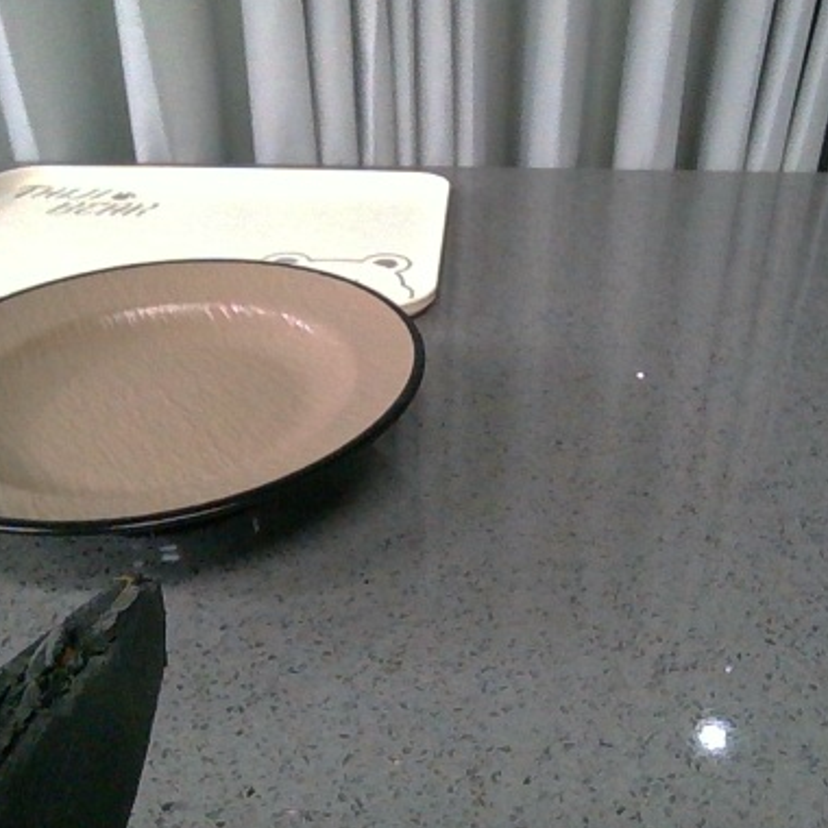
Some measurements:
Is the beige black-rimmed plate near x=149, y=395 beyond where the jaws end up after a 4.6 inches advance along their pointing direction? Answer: Yes.
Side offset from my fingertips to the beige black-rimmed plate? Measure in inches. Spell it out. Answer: Five inches left.
